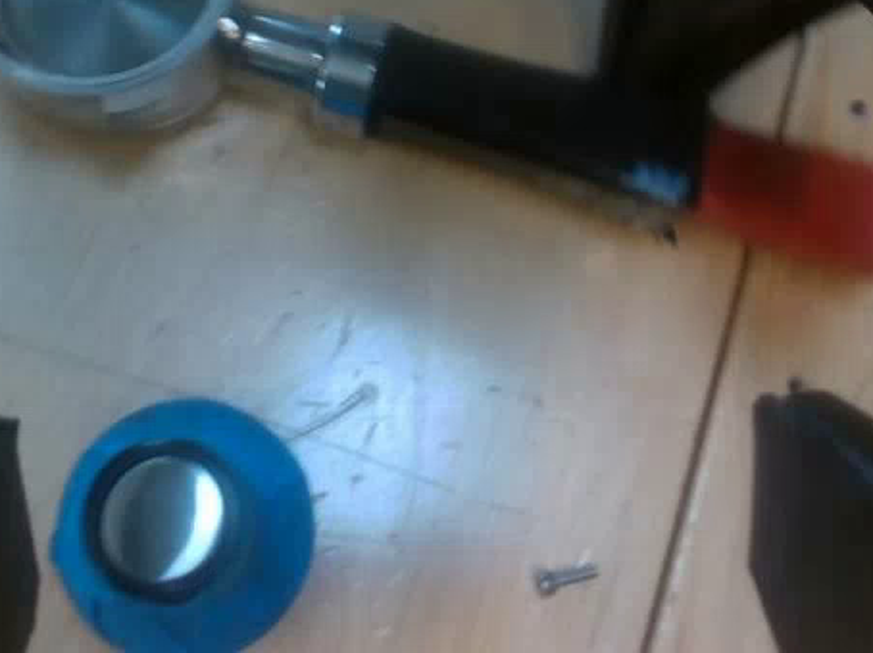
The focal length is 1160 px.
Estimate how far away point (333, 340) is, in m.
0.253
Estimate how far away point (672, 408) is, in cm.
25.7
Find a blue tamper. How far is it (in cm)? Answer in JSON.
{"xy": [183, 525], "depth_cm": 21.3}
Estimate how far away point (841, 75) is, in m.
0.282
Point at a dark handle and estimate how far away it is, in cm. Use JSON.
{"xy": [495, 96], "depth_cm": 24.6}
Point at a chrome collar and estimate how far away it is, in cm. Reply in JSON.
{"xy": [302, 68], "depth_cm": 24.9}
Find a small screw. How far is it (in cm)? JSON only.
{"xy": [564, 579], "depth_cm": 24.5}
